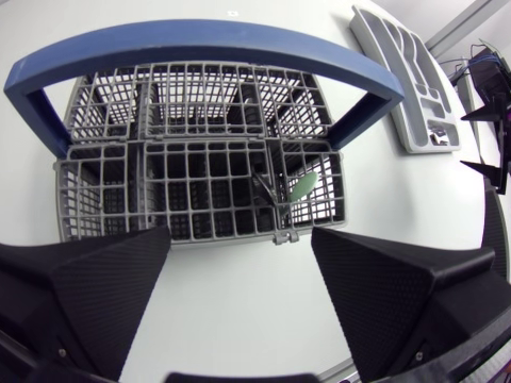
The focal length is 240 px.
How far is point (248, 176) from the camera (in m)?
0.167
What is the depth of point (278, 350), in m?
0.246
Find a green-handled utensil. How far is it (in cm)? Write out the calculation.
Position in the image: (299, 188)
Edge pixels: (291, 202), (316, 172)
Size in the image = √((316 − 291)² + (202 − 172)²) = 39 px
True size ≈ 2.7 cm
Distance from the camera = focal length × true size / size in the image = 240 × 2.7 / 39 = 16.6 cm
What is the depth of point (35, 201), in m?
0.220
